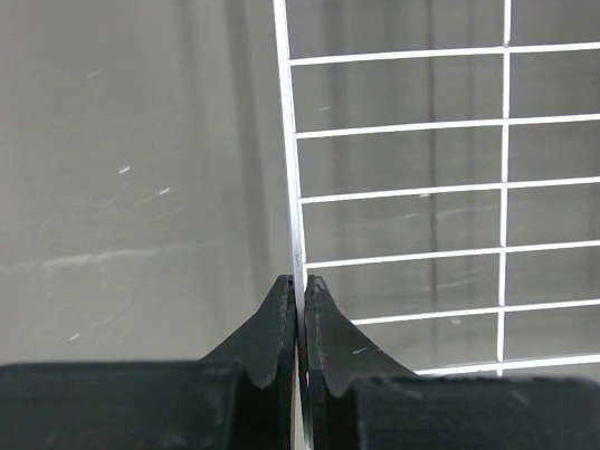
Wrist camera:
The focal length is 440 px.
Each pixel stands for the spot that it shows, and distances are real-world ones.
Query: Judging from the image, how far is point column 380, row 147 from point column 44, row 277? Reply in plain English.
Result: The Euclidean distance from point column 380, row 147 to point column 44, row 277 measures 18.1 centimeters.
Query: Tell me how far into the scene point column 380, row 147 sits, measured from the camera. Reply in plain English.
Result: From the viewpoint of this photo, point column 380, row 147 is 21.4 centimeters away.
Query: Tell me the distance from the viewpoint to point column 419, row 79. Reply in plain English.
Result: The range from the camera to point column 419, row 79 is 20.9 centimeters.
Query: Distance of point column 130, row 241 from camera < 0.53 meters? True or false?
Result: true
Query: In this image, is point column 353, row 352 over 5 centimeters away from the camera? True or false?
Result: true
